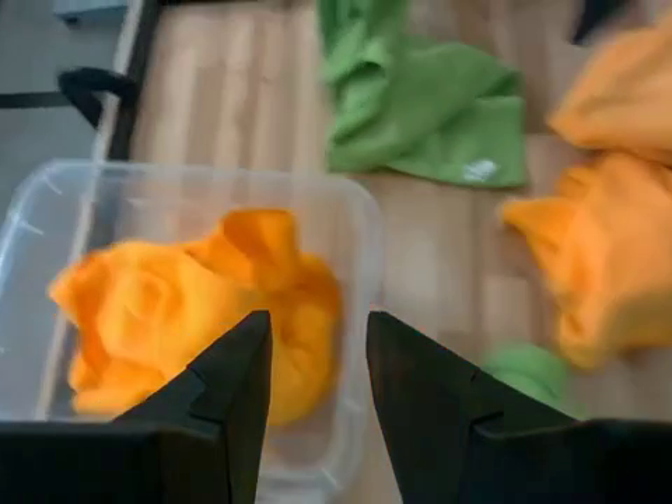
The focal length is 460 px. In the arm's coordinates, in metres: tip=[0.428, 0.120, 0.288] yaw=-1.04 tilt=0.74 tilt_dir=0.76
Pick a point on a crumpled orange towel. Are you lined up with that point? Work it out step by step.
Crumpled orange towel: at (182, 303)
Spot straight below the gripper: (369, 404)
Offset right in the image ≈ -0.104 m
Offset up in the image ≈ 0.052 m
Image right, in the arm's axes = (cos(yaw), sin(yaw)) = (cos(-1.04), sin(-1.04)) = (0.506, -0.862)
Image up, in the arm's axes = (-sin(yaw), cos(yaw)) = (0.862, 0.506)
Move = offset right × image right + offset up × image up = -0.104 × (0.506, -0.862) + 0.052 × (0.862, 0.506) = (-0.008, 0.116) m
Target = tip + move = (0.428, 0.120) + (-0.008, 0.116) = (0.420, 0.236) m
Length of the move = √((-0.008)² + 0.116²) = 0.116 m
Lined up (within 0.02 m)? 0.116 ≥ 0.02, so no
